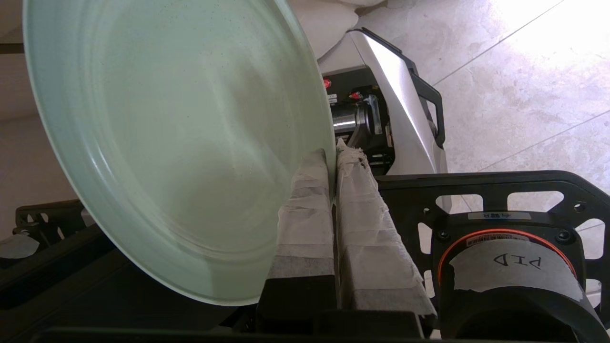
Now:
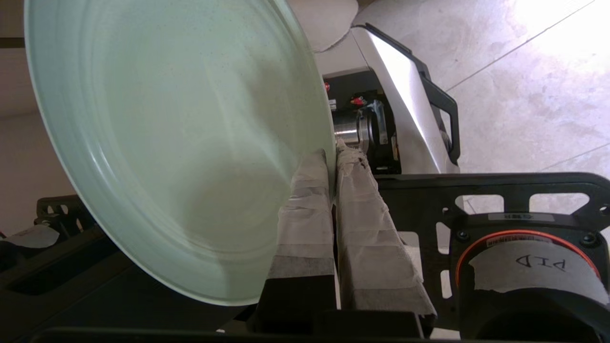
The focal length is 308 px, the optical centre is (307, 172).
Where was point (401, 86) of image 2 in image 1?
[394, 82]
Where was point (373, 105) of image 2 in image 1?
[369, 99]
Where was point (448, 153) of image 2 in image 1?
[434, 138]
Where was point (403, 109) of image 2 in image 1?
[396, 102]
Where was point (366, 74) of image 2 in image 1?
[363, 71]
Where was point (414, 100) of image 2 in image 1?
[405, 94]
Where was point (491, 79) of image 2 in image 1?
[470, 75]
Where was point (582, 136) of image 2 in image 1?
[548, 123]
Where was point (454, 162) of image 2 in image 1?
[440, 146]
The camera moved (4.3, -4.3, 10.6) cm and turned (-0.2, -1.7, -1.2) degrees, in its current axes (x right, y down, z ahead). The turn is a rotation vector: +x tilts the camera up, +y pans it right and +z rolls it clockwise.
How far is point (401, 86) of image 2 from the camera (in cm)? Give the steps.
In image 1: (394, 82)
Lens distortion: small
Without the rotation = (394, 82) rotated by (0.2, 1.7, 1.2) degrees = (406, 82)
Disparity in x = 406 - 401 = 5 px, too small to triangulate
Depth by eye ~ 69.9 cm
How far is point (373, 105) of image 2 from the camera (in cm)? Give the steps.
In image 1: (369, 99)
Lens distortion: small
Without the rotation = (369, 99) rotated by (0.2, 1.7, 1.2) degrees = (380, 99)
Disparity in x = 380 - 373 = 7 px, too small to triangulate
Depth by eye ~ 78.4 cm
